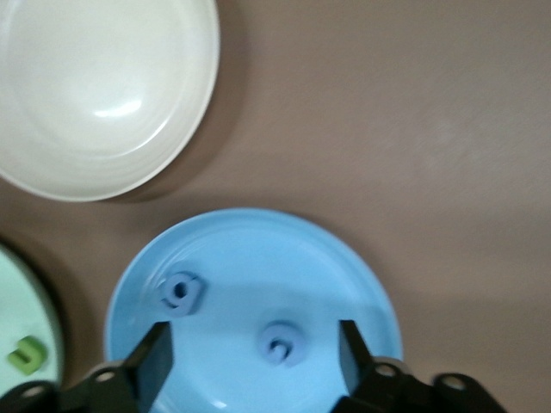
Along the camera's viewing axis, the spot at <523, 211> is 21.3 cm out.
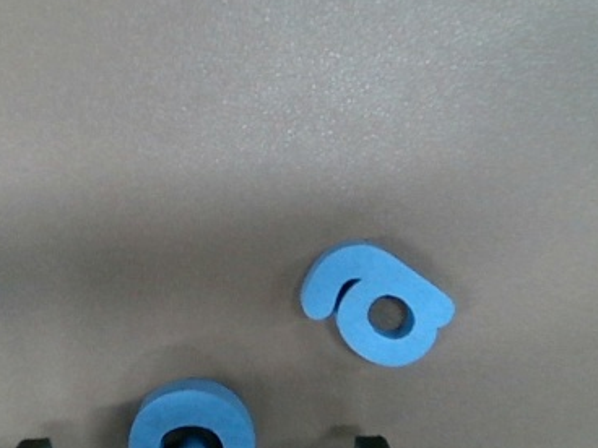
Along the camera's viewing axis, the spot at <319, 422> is 15.8 cm out.
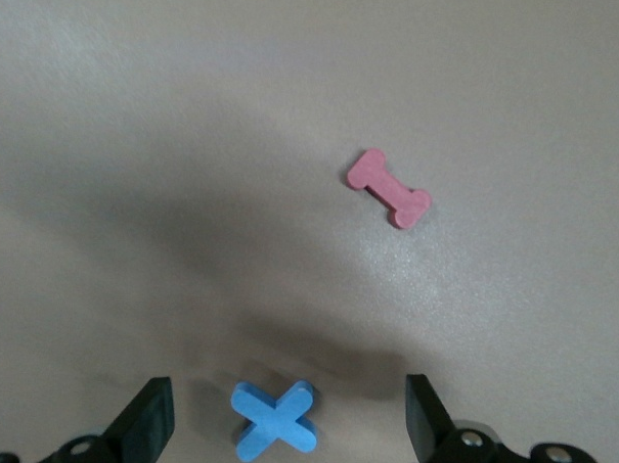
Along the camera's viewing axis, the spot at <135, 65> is 15.5 cm out.
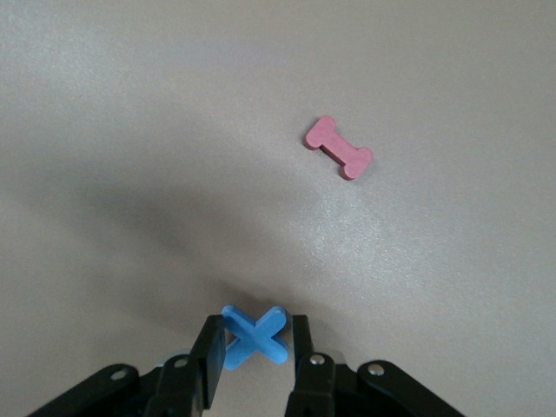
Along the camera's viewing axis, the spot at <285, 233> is 16.5 cm out.
